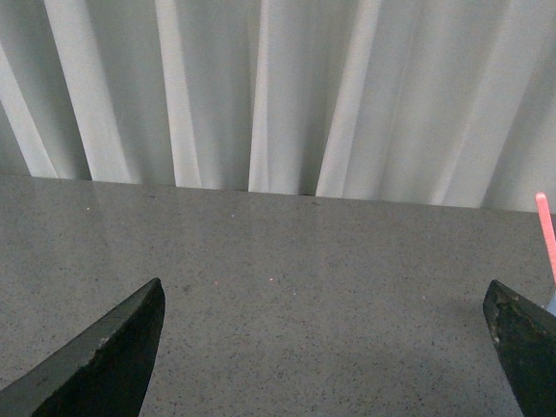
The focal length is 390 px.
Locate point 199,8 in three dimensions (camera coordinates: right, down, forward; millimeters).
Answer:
(-109, -277, 533)

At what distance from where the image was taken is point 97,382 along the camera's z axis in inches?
2.75

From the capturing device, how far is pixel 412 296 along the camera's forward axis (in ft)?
1.549

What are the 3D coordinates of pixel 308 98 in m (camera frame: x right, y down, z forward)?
(0.048, -0.172, 0.602)

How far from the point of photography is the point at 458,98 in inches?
22.72

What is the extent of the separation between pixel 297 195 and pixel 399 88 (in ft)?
0.805

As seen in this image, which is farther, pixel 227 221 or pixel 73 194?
pixel 73 194

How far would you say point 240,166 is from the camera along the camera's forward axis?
69.6 centimetres

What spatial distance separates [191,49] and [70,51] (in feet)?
0.606

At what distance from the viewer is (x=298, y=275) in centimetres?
50.4

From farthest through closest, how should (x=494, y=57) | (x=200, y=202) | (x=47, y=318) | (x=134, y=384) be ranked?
(x=200, y=202) → (x=494, y=57) → (x=47, y=318) → (x=134, y=384)

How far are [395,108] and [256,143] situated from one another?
228 millimetres

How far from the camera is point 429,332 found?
0.423 metres

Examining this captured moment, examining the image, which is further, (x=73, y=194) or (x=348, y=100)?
(x=73, y=194)

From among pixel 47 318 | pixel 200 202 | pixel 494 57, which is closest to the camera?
pixel 47 318

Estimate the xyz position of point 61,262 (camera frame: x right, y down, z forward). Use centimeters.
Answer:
(-29.2, 7.3, 51.9)

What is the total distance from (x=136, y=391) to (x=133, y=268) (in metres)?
0.456

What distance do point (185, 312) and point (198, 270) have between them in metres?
0.075

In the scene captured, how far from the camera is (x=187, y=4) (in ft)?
1.708

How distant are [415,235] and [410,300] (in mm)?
150

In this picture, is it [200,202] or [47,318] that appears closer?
[47,318]

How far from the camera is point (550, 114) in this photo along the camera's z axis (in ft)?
1.879

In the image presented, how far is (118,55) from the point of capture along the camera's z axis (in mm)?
590
